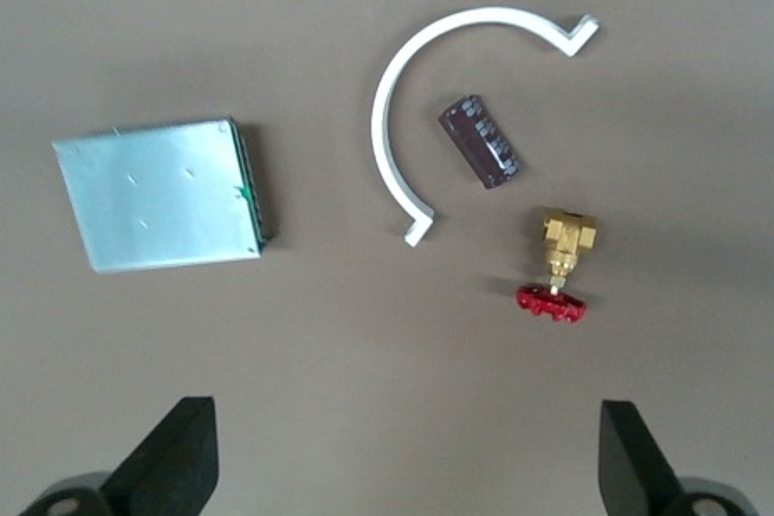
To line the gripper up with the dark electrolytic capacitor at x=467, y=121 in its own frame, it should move 0.9 inches right and 3.3 inches up.
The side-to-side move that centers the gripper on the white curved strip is 3.4 inches right.
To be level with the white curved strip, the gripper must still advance 10.6 inches.
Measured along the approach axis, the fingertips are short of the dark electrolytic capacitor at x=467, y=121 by 11.2 inches.
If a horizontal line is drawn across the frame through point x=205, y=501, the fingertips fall above it.
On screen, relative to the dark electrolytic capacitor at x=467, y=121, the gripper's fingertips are lower.
